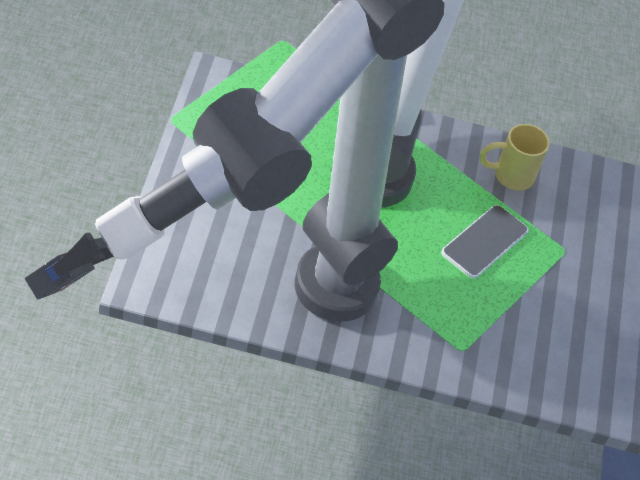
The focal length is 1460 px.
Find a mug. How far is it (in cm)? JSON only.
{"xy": [518, 156], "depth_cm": 226.0}
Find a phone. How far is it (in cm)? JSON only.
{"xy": [484, 241], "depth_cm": 223.2}
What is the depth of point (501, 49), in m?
3.454
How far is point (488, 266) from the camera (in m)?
2.206
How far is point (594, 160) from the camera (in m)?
2.384
